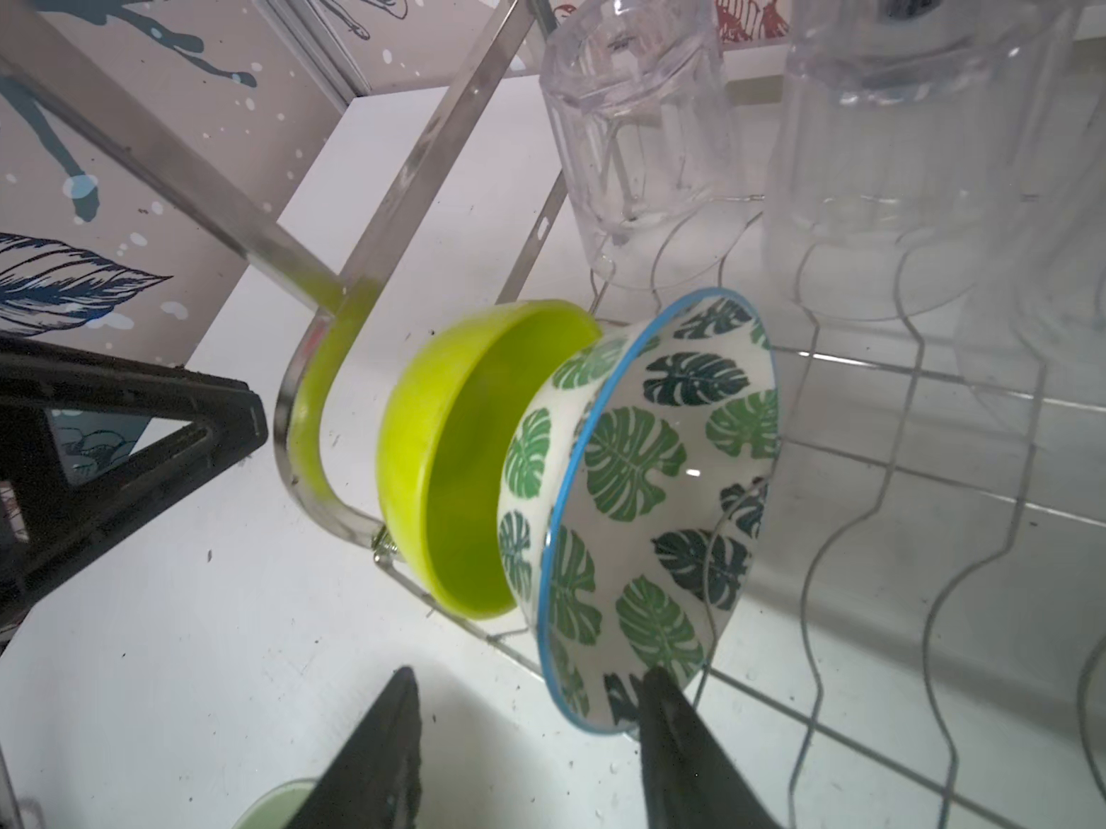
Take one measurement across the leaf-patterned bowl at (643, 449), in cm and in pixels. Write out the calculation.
True span ≈ 10.3 cm
Edges: (580, 727), (675, 302)
Span in the image = sqrt((675 - 580)^2 + (727 - 302)^2) = 435 px
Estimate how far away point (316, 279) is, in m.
0.165
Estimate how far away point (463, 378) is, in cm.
13.8
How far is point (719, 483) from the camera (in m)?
0.188
